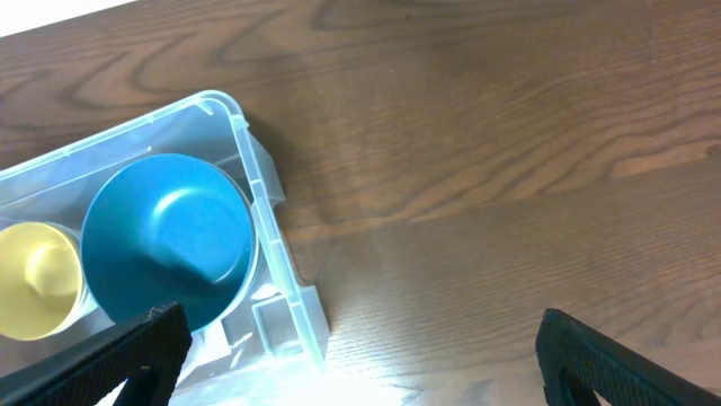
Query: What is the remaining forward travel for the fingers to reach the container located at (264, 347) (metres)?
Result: about 0.234 metres
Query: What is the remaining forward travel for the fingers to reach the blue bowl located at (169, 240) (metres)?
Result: about 0.269 metres
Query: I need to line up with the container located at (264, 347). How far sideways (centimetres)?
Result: left 10.7 centimetres
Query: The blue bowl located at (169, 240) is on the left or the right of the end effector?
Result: left
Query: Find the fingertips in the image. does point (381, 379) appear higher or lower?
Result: lower
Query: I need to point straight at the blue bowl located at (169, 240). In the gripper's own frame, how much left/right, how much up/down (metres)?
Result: left 0.206 metres and down 0.132 metres
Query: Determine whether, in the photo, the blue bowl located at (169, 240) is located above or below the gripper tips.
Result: above
